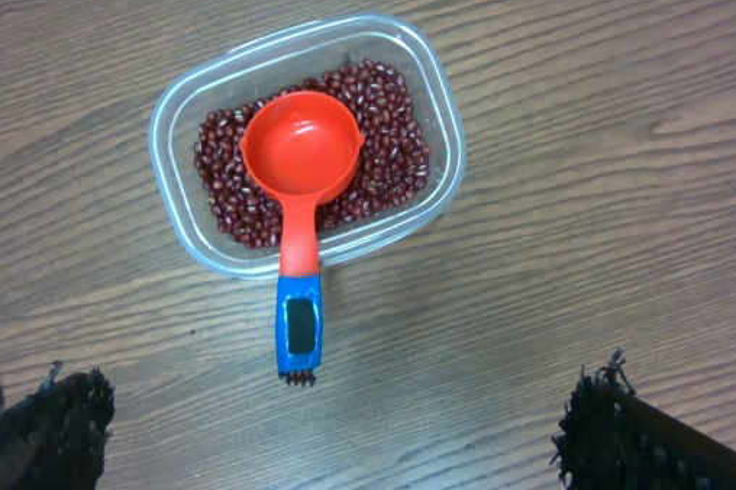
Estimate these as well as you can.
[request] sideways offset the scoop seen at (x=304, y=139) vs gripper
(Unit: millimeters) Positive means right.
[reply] -24
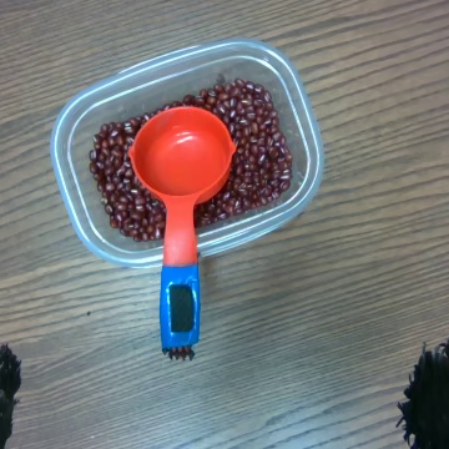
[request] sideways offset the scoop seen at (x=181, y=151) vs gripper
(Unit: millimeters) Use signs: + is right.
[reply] -27
